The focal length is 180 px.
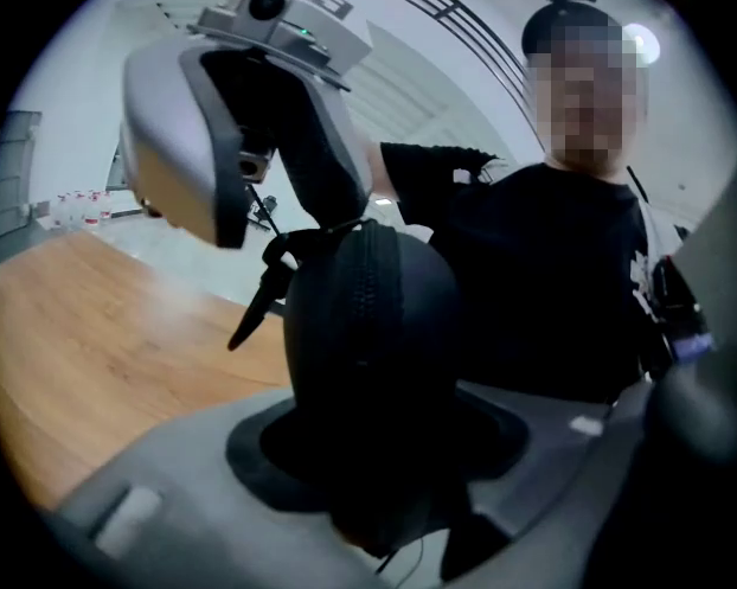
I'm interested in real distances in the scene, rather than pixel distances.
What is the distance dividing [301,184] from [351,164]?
0.062ft

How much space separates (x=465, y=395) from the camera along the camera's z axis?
0.237 ft

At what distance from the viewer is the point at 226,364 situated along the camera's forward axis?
0.338 m

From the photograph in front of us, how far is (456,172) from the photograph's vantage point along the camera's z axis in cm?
23.3

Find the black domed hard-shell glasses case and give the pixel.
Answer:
(366, 337)

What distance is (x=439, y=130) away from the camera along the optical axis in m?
1.320

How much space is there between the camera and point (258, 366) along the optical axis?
398mm

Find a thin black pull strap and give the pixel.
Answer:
(256, 308)

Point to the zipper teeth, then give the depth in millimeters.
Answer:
(369,276), 69 millimeters

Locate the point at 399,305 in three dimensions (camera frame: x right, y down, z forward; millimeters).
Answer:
(12, 4, 66)

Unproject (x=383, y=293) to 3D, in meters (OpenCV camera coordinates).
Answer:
(0.006, 0.000, 0.067)

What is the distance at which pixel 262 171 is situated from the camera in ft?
0.338

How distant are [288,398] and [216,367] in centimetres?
39.2

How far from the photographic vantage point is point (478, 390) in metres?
0.072

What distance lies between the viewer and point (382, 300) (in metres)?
0.066
